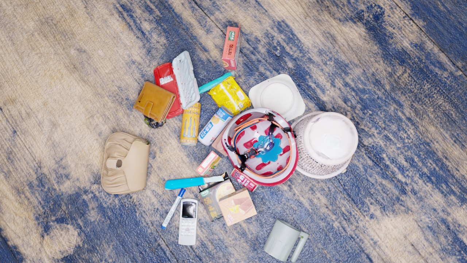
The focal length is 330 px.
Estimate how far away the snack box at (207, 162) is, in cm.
105.5
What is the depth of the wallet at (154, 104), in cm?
110.7
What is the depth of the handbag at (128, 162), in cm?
110.4
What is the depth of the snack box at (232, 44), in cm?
111.9
